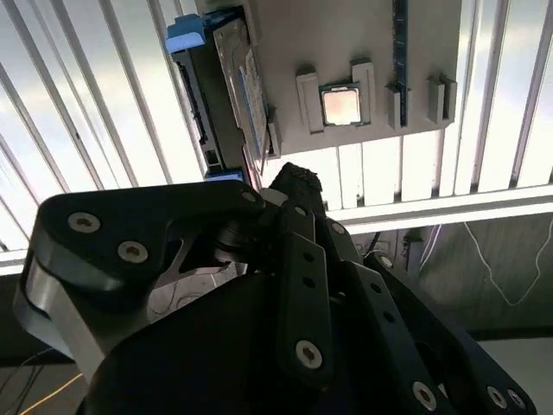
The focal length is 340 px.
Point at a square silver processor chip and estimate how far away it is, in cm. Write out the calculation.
Location: (340, 101)
Opposite edges: (340, 87), (342, 125)
Apparent size = √((342 − 340)² + (125 − 87)²) = 38 px
Real size ≈ 3.3 cm
Depth = focal length × real size / apparent size = 340 × 3.3 / 38 = 29.5 cm
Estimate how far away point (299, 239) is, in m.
0.098
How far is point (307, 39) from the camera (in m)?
0.283
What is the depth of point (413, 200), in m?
0.375
